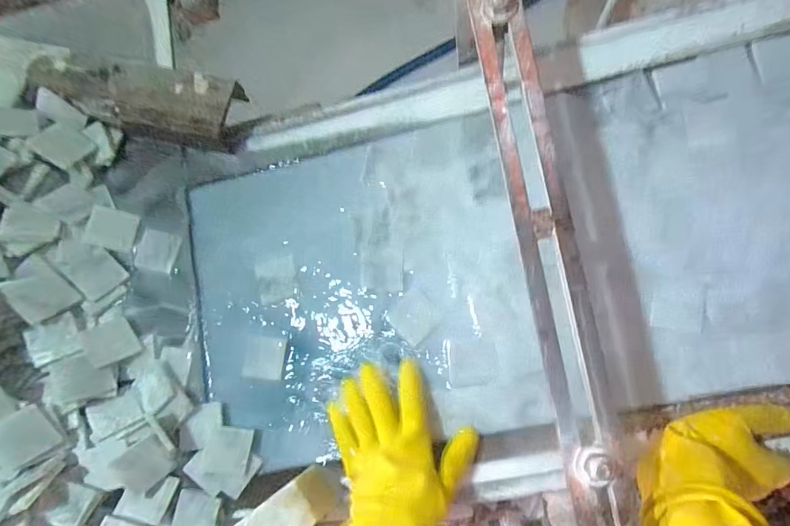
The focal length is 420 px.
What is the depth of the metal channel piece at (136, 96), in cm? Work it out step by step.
Edges: (27, 77), (227, 116)
Actual size ≈ 24.8 cm
Size in the image = √((227 − 27)² + (116 − 77)²) = 204 px
Depth = focal length × actual size / size in the image = 420 × 24.8 / 204 = 51.1 cm
